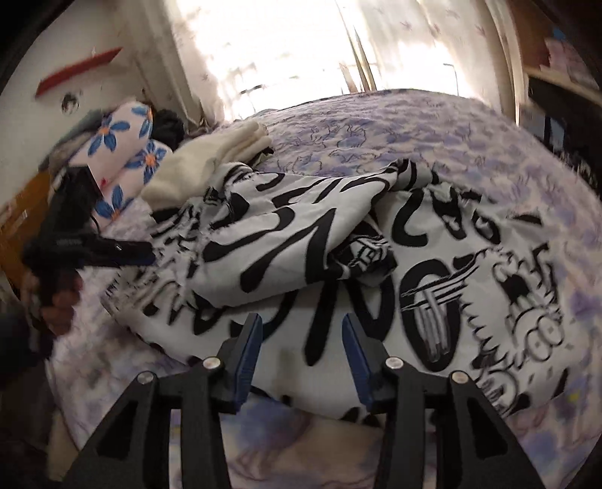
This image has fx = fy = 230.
**Question:** between the spot at (469, 151) and the spot at (187, 137) which is further from camera
A) the spot at (469, 151)
B) the spot at (187, 137)
**Answer:** B

**Question:** Who's farther from the camera here, the spot at (418, 383) or the spot at (438, 318)?
A) the spot at (418, 383)
B) the spot at (438, 318)
**Answer:** B

**Question:** What's the 3D distance the spot at (418, 383) to the spot at (348, 434)?
A) 16.2cm
B) 10.5cm
C) 24.9cm
**Answer:** B

**Question:** Which is closest to the camera between the spot at (129, 293) and the spot at (187, 351)?
A) the spot at (129, 293)
B) the spot at (187, 351)
**Answer:** B

**Question:** Please determine how far apart the spot at (129, 293) and the spot at (187, 351) are.
A) 52.5cm
B) 18.4cm
C) 10.9cm
D) 31.1cm
**Answer:** B

